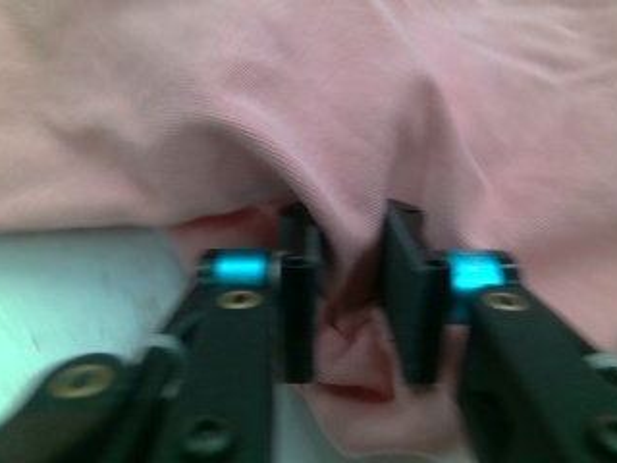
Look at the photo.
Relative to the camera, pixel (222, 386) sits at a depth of 2.1 inches.
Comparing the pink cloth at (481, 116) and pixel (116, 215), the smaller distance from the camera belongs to pixel (116, 215).
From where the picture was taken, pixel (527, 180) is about 5.1 inches away.
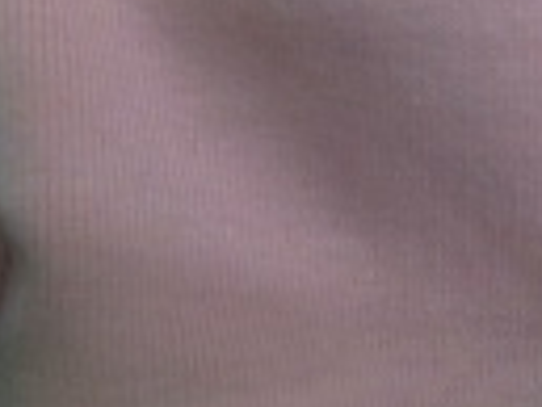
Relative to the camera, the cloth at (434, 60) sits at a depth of 3.0 inches.
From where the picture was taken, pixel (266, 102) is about 3.2 inches away.
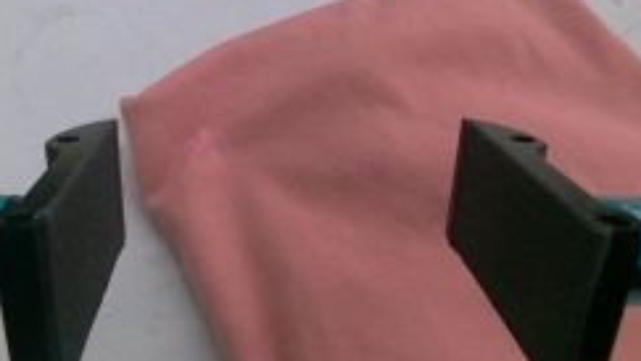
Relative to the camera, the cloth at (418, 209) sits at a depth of 7.4 inches.
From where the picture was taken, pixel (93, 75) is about 7.6 inches away.
